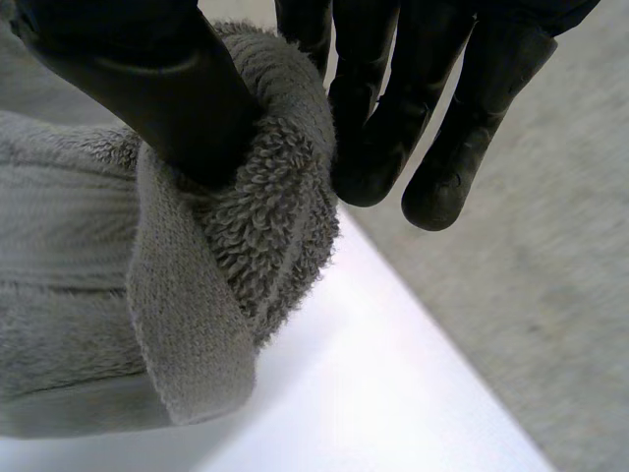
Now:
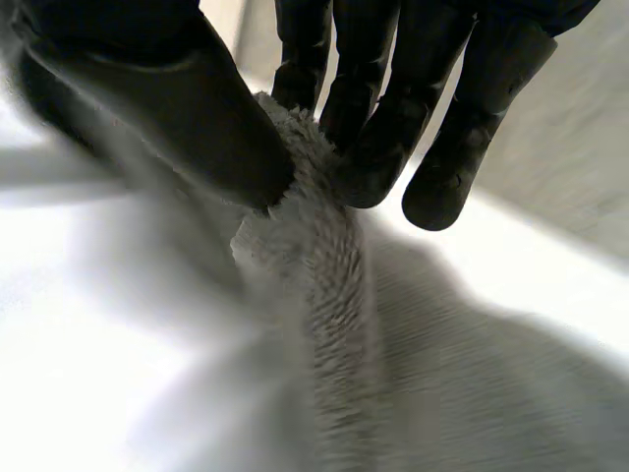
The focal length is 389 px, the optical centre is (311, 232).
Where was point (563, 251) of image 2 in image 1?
[363, 259]
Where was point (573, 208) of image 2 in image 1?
[391, 225]
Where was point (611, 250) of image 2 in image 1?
[408, 272]
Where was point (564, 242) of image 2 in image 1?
[373, 252]
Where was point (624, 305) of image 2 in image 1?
[373, 321]
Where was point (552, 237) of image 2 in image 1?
[364, 244]
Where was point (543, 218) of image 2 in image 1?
[367, 225]
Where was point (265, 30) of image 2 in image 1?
out of view
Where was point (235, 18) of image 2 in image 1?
out of view
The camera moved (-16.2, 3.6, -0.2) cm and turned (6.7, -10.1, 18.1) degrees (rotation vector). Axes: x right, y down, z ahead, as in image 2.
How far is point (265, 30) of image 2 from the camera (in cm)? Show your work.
Match in image 1: out of view, so can't triangulate
Depth ≈ 83.1 cm
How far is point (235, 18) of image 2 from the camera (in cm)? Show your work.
Match in image 1: out of view, so can't triangulate
Depth ≈ 84.3 cm
